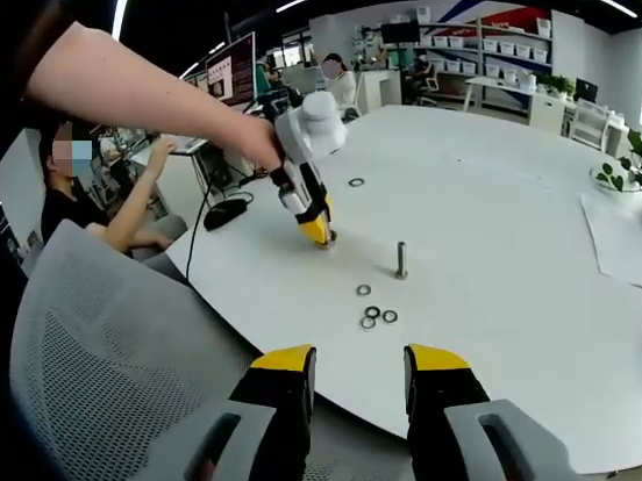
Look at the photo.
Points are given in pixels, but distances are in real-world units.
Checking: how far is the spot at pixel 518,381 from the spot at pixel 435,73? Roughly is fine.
5752 mm
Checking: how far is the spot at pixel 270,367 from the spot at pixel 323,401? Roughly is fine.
183 mm
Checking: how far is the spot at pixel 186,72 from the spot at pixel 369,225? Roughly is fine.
6173 mm
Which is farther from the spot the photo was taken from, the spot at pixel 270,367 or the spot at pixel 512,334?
The spot at pixel 512,334
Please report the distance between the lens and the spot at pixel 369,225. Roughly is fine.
408 mm
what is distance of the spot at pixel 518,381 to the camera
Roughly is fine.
164 mm
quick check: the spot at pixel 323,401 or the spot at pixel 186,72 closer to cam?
The spot at pixel 323,401
